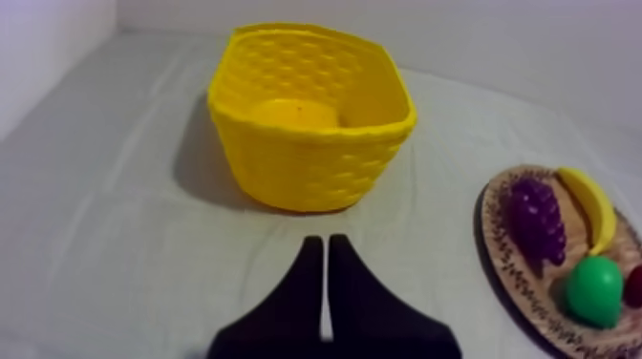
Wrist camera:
**width of the yellow basket?**
~18.3 cm.

**Checking: how far is the yellow basket from my camera right now?**
~49.8 cm.

**How far from the yellow basket at pixel 312,109 is the banana at pixel 587,191?**
~42.2 cm.

